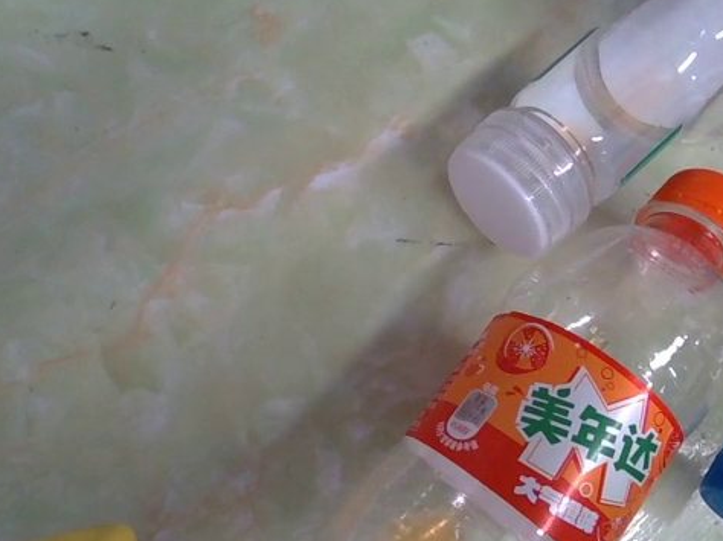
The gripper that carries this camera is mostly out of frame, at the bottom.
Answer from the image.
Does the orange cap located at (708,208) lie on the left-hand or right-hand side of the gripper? right
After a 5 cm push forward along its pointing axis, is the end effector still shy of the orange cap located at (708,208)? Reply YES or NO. YES
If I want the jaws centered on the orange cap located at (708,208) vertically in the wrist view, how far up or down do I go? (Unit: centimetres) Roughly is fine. up 2 cm
